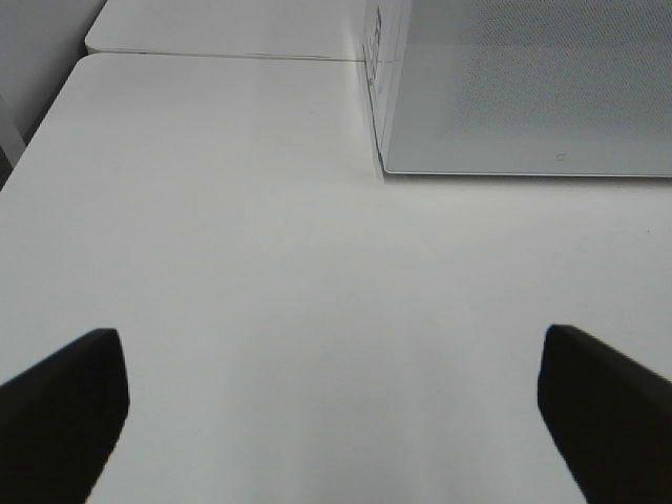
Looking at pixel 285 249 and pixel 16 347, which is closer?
pixel 16 347

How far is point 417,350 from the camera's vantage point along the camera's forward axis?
0.398 m

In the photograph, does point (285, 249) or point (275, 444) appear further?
point (285, 249)

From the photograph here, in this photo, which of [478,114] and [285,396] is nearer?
[285,396]

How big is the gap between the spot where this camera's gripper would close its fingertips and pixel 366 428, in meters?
0.257

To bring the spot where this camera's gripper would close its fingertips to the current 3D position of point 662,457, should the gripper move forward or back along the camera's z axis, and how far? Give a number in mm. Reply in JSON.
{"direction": "back", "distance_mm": 39}

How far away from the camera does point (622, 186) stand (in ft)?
1.750

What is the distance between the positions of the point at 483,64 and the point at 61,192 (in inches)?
15.92

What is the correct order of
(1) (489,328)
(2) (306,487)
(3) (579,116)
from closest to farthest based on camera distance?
(2) (306,487)
(1) (489,328)
(3) (579,116)

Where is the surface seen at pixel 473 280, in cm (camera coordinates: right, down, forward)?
(11.9, 4.4, 44.6)

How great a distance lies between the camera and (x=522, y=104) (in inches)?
18.18

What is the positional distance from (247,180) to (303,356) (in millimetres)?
208

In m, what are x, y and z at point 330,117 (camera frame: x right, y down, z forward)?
(-0.004, -0.130, 0.601)

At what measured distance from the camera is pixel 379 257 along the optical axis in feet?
1.508

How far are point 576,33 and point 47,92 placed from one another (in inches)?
22.75

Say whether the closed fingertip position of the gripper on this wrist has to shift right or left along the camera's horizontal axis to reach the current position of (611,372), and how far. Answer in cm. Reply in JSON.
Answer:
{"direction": "right", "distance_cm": 5.1}

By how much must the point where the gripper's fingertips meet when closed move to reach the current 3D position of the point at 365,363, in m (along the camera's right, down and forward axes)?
(0.024, 0.069, 0.268)

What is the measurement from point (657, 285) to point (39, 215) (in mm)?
553

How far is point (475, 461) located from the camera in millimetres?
343

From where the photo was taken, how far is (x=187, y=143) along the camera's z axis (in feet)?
1.836

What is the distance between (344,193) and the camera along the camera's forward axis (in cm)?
51.5

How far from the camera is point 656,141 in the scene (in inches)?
19.67

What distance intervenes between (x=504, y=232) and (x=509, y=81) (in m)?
0.136

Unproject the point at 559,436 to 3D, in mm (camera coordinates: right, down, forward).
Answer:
(48, 44, 112)

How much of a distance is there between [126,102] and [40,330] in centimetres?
30.7

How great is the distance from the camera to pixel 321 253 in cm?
46.1

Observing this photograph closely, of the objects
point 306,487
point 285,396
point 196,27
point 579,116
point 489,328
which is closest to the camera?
point 306,487
